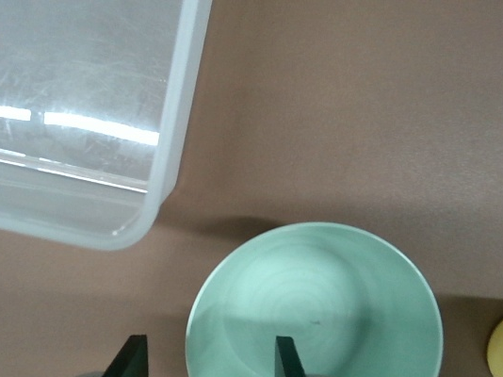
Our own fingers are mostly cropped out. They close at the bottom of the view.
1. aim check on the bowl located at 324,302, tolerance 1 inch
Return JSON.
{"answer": false}
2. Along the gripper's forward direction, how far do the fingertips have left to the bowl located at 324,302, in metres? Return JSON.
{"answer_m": 0.049}
